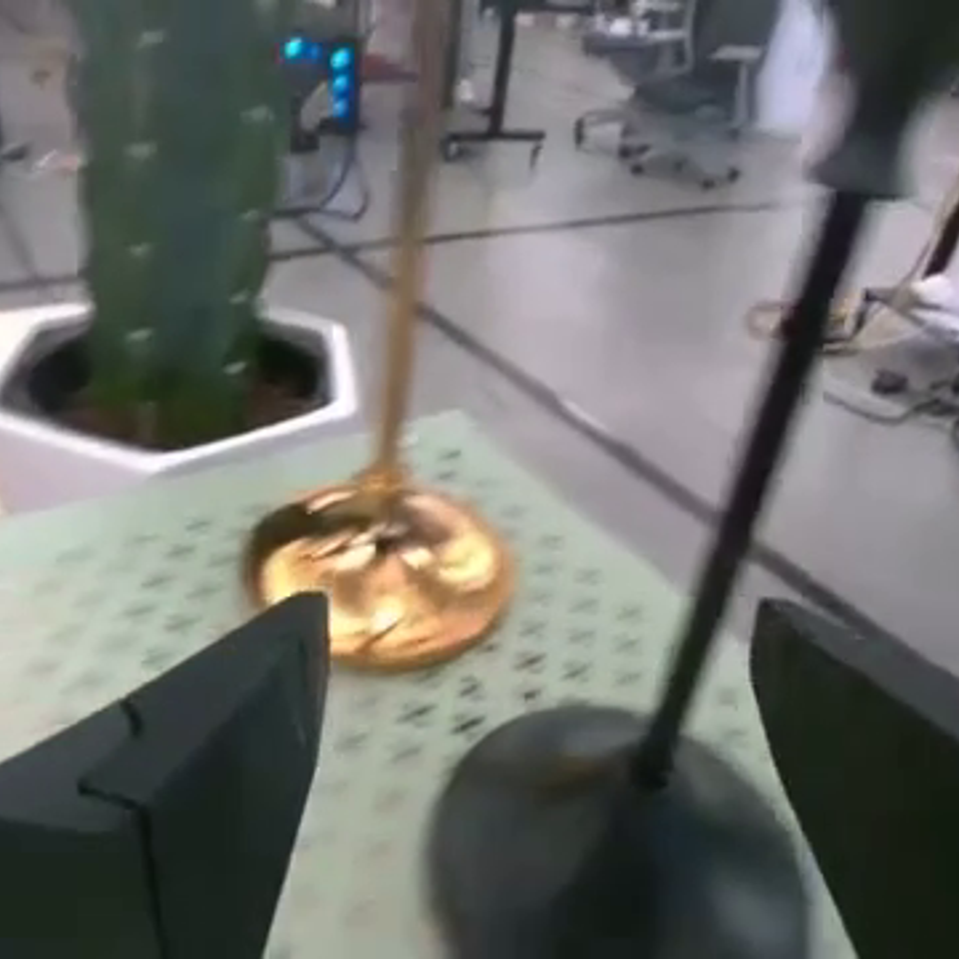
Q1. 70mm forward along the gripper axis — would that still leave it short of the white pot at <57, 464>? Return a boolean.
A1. True

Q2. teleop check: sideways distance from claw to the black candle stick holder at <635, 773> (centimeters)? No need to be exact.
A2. 2 to the right

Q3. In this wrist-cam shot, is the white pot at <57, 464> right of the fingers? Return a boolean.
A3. False

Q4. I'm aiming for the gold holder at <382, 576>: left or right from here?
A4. left

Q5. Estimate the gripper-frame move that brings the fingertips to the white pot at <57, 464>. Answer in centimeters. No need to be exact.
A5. 14 to the left, then 3 down, then 16 forward

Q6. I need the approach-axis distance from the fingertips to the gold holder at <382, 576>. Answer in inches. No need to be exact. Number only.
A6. 3

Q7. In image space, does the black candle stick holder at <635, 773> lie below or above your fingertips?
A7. Below

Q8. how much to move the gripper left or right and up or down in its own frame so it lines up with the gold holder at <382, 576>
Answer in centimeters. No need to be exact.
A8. 3 to the left, then 3 down

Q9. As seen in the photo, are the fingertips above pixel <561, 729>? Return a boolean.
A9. True

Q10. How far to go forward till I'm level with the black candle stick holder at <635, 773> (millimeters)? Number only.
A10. 22

